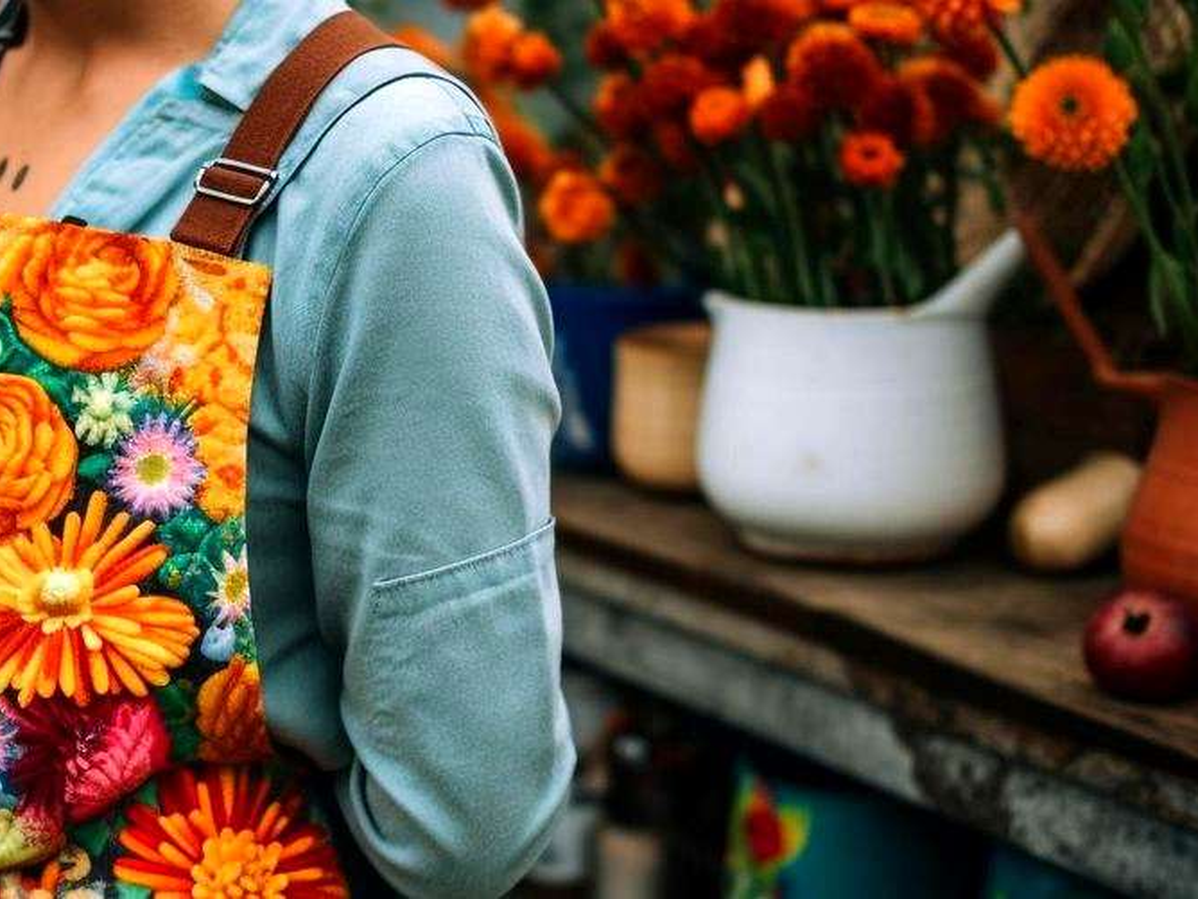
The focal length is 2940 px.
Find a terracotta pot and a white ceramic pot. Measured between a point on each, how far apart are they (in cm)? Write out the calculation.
Terracotta pot: at (659, 402), depth ≈ 218.7 cm
White ceramic pot: at (854, 420), depth ≈ 193.4 cm
Difference in the image plane ≈ 9.9 cm
Depth difference = 218.7 - 193.4 = 25.3 cm
Straight-line distance = √(difference in the image plane² + depth difference²) = √(9.9² + 25.3²) = 27.2 cm
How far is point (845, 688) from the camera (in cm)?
186.8
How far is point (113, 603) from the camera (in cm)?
129.8
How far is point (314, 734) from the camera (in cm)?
134.6
